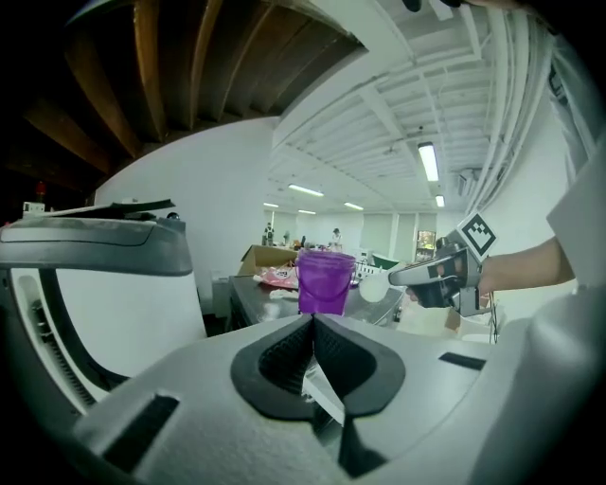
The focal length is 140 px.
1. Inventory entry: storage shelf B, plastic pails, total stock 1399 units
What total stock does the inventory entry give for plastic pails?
The entry gives a total stock of 1399 units.
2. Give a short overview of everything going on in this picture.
A wide fisheye view shows a workshop-like room with white walls, a pale ceiling with lights and dark wooden beams at the upper left. A gripper with black jaws is in the foreground, and beyond it a table holds a purple container and some clutter. On the right, a bare arm reaches in with a handheld device carrying a black and white square marker.
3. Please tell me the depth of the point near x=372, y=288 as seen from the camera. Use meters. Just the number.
0.23
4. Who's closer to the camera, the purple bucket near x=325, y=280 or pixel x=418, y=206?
purple bucket near x=325, y=280
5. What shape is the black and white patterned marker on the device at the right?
Square
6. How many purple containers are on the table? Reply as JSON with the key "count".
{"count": 1}
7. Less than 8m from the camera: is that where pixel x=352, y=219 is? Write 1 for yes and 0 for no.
1
